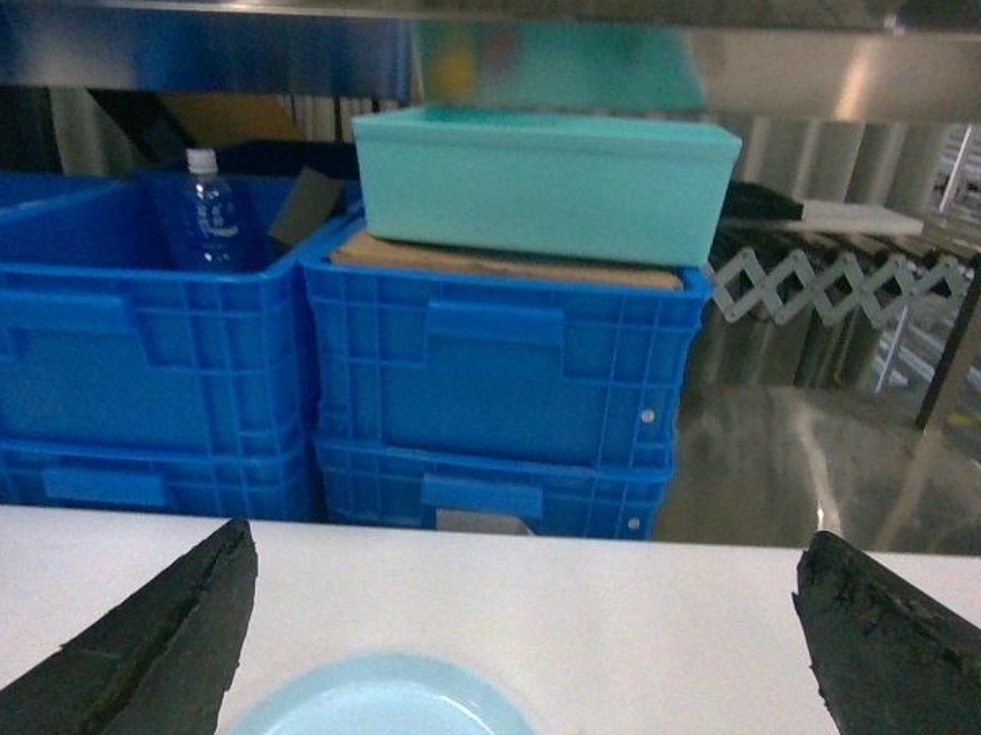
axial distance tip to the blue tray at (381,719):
15.9 cm
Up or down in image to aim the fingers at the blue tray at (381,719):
down
